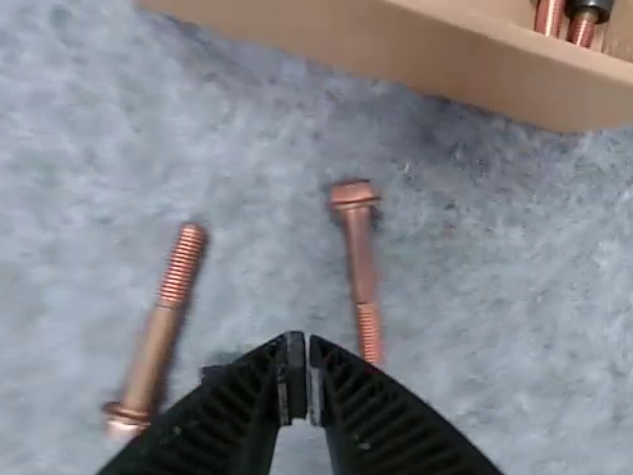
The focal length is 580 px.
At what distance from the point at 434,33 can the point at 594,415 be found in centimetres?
18.6

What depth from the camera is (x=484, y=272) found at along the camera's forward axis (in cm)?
23.8

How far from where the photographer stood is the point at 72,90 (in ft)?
0.65

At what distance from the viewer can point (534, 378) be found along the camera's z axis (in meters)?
0.24

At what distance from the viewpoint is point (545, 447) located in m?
0.25

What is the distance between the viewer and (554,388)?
0.813ft

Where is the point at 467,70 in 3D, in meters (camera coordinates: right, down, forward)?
(0.049, -0.054, 0.189)

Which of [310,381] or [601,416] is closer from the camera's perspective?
[310,381]

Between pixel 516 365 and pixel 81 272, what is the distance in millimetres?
175

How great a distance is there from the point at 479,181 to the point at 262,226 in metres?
0.09

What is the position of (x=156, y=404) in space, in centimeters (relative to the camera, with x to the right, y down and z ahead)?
(-5.6, 5.9, 20.5)

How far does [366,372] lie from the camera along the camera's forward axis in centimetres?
11.7

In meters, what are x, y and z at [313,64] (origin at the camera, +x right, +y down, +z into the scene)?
(-0.001, -0.064, 0.219)

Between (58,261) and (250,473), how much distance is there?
0.13m

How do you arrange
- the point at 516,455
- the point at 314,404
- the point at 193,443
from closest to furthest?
the point at 193,443, the point at 314,404, the point at 516,455

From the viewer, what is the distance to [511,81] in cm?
18.9

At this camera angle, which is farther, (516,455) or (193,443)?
(516,455)

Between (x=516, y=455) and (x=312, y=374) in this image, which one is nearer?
(x=312, y=374)

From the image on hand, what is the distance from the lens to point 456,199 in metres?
0.23

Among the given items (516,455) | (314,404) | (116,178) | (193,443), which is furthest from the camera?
(516,455)

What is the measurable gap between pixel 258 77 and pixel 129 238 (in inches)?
2.89

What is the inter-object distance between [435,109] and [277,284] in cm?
9.4

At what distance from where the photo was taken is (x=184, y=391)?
8.15 inches
